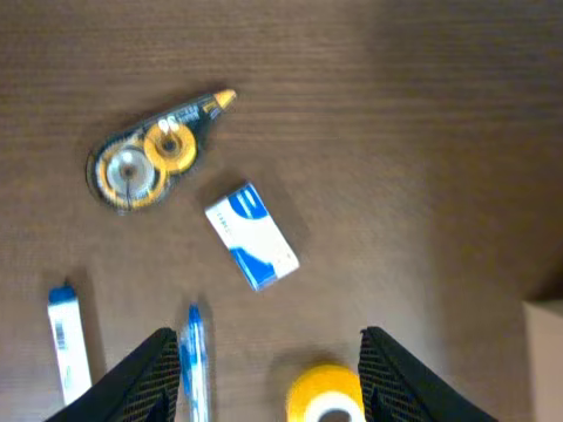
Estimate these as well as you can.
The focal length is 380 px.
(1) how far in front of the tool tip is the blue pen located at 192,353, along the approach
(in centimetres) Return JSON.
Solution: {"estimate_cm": 9.2}
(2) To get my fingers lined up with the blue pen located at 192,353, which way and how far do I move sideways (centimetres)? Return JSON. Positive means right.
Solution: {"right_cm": -4.7}
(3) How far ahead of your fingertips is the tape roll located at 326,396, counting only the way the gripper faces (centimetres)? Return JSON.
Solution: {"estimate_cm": 7.5}
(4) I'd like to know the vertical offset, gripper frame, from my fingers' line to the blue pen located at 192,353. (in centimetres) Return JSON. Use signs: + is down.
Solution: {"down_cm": 9.9}
